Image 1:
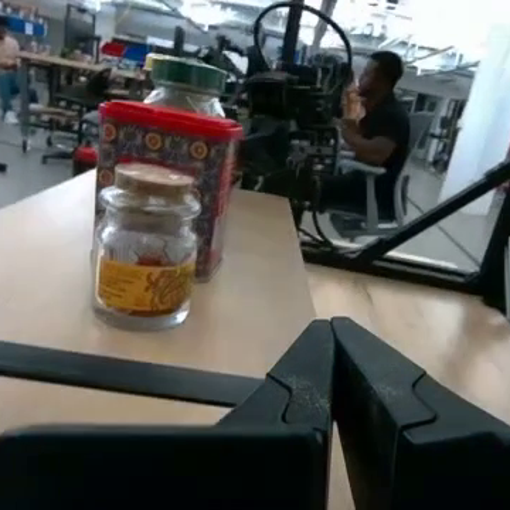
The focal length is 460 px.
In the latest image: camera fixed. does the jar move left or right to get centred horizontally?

Right.

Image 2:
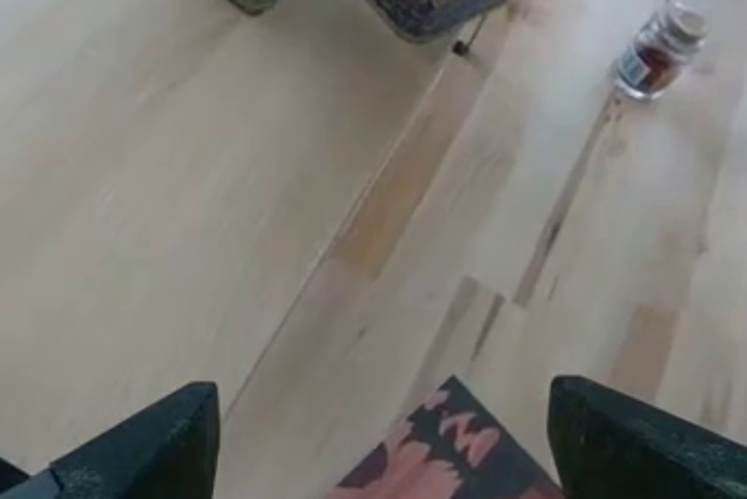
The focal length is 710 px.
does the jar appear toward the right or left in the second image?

Right.

